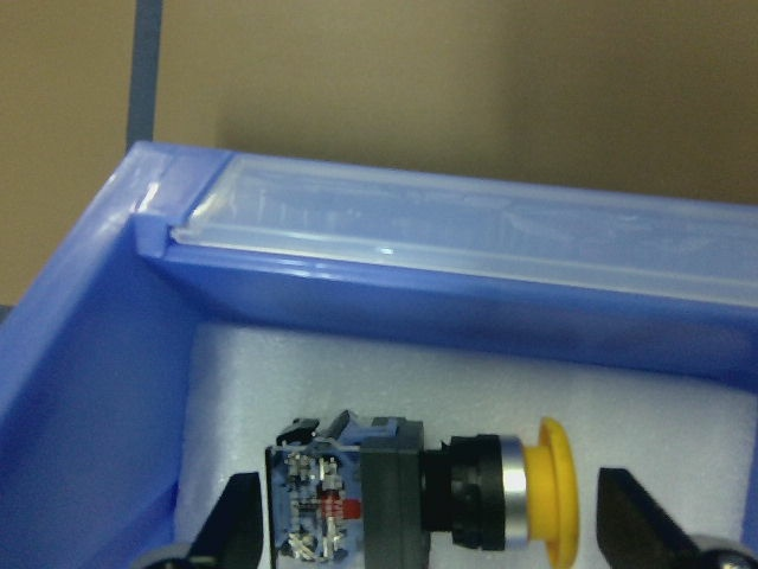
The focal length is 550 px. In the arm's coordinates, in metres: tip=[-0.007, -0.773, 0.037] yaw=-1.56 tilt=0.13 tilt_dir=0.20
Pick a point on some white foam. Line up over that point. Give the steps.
White foam: pixel (680, 432)
Spot straight below the gripper: (424, 483)
Offset right in the picture: about 0.078 m
Offset up in the picture: about 0.011 m
Picture right, in the arm's axes = (cos(yaw), sin(yaw)) = (cos(-1.56), sin(-1.56)) = (0.011, -1.000)
Picture up, in the arm's axes = (-sin(yaw), cos(yaw)) = (1.000, 0.011)
Move = offset right * picture right + offset up * picture up = 0.078 * (0.011, -1.000) + 0.011 * (1.000, 0.011) = (0.012, -0.078) m
New position = tip + move = (-0.007, -0.773) + (0.012, -0.078) = (0.005, -0.851) m
Length of the move = sqrt(0.012^2 + (-0.078)^2) = 0.079 m
Lined up before the move (within 0.02 m)? 0.079 >= 0.02, so no
